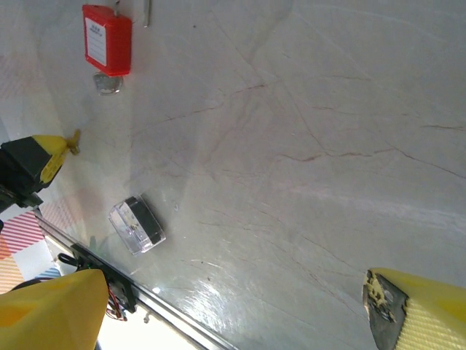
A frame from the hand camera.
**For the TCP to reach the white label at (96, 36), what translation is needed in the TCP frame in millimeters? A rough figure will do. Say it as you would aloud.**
one hundred ten millimetres to the left / seventy-three millimetres up / one hundred eighty-eight millimetres forward

